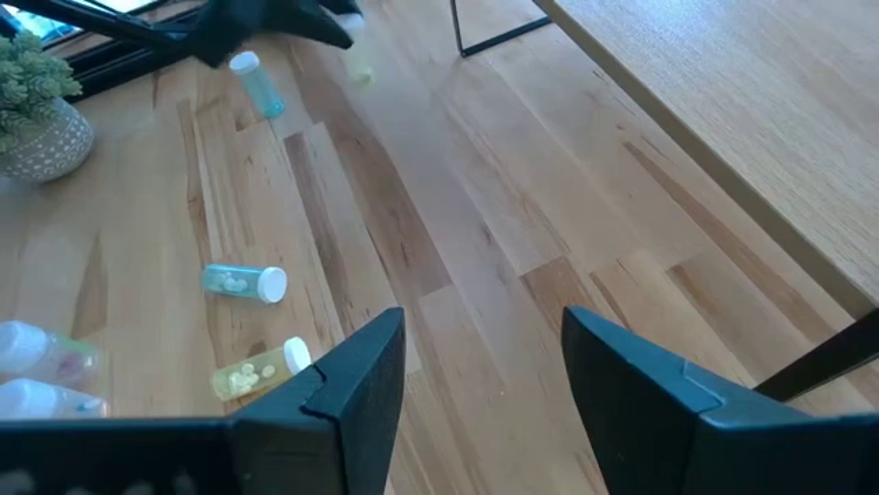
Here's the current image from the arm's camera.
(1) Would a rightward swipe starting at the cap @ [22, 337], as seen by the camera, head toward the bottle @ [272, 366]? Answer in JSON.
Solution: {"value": "yes"}
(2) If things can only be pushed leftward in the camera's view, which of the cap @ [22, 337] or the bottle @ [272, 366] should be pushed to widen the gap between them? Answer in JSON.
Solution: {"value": "the cap"}
